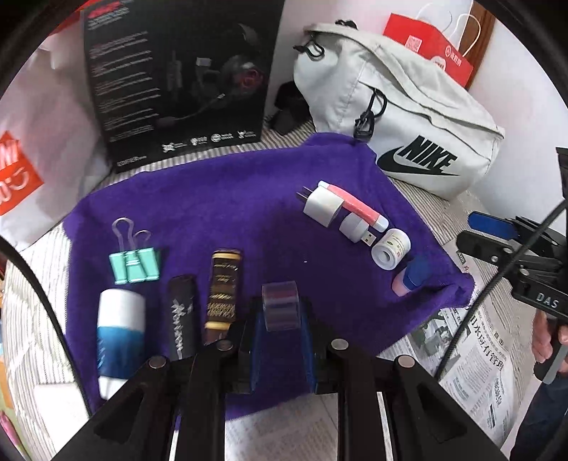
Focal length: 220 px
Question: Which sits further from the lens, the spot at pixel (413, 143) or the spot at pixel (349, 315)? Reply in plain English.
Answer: Between the spot at pixel (349, 315) and the spot at pixel (413, 143), the object deeper in the scene is the spot at pixel (413, 143).

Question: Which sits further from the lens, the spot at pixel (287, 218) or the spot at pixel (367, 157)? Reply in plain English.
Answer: Between the spot at pixel (367, 157) and the spot at pixel (287, 218), the object deeper in the scene is the spot at pixel (367, 157).

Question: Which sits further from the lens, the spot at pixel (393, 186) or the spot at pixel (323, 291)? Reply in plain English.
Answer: Between the spot at pixel (323, 291) and the spot at pixel (393, 186), the object deeper in the scene is the spot at pixel (393, 186).

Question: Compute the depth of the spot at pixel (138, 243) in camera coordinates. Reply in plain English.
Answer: The spot at pixel (138, 243) lies at roughly 16.9 cm from the camera.

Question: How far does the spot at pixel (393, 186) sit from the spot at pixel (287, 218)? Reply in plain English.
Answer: Measured point to point, the spot at pixel (287, 218) and the spot at pixel (393, 186) are 13.2 cm apart.

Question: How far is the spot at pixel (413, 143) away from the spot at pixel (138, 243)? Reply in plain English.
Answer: A straight line from the spot at pixel (413, 143) to the spot at pixel (138, 243) would be 33.1 cm long.

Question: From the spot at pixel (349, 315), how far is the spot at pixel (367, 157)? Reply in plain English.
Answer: The distance of the spot at pixel (349, 315) from the spot at pixel (367, 157) is about 18.8 cm.

